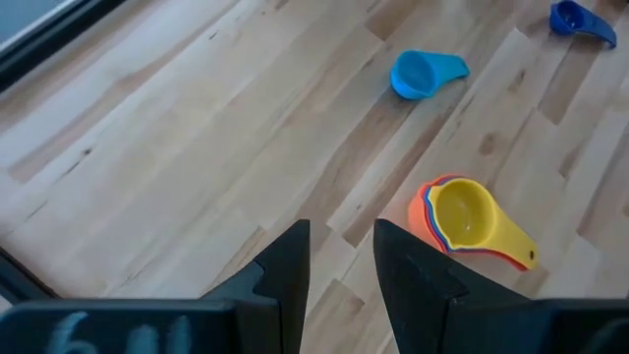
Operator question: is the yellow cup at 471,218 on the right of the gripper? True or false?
True
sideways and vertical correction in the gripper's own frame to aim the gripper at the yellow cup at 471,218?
Right: 0.159 m / down: 0.104 m
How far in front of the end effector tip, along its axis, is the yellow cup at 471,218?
0.217 m
